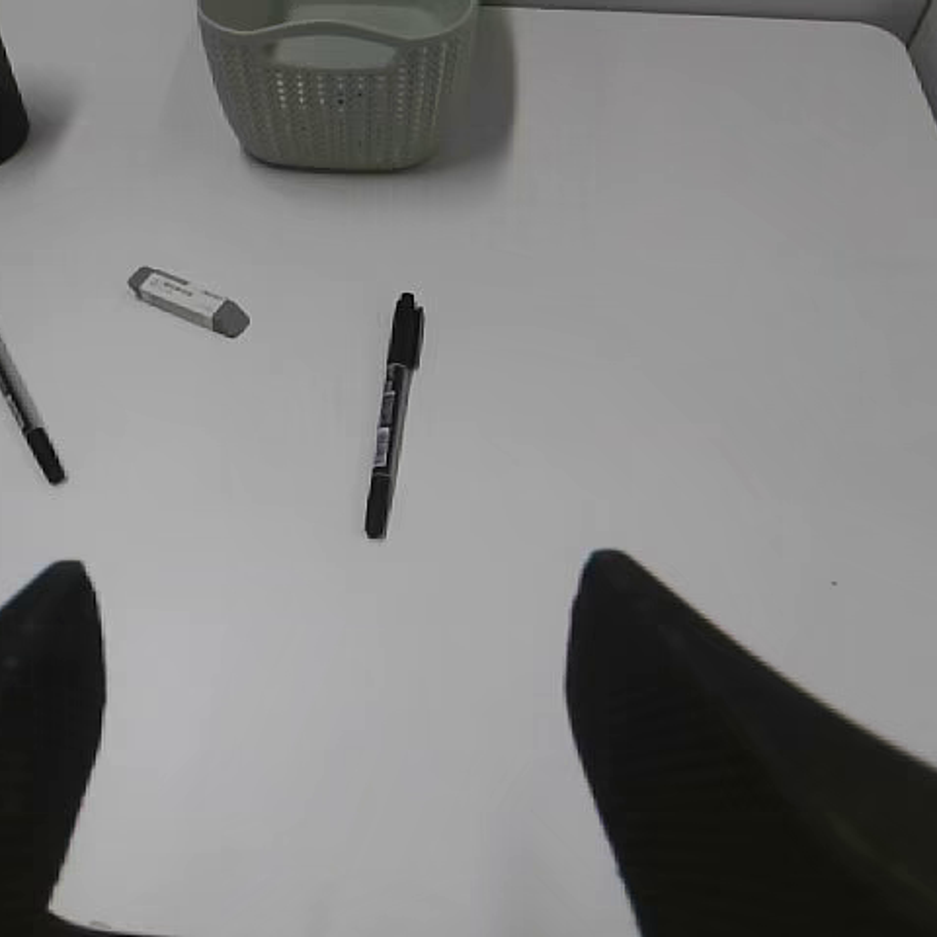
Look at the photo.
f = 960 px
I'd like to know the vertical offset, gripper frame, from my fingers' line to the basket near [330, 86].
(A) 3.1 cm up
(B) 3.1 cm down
A
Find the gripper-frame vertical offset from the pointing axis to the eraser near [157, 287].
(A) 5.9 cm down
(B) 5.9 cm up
A
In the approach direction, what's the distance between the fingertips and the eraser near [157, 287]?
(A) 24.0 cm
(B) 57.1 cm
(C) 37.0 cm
C
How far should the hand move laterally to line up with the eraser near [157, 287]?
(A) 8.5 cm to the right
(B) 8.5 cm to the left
B
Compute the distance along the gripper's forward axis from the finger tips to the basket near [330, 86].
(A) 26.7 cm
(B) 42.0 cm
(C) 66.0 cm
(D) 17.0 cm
B
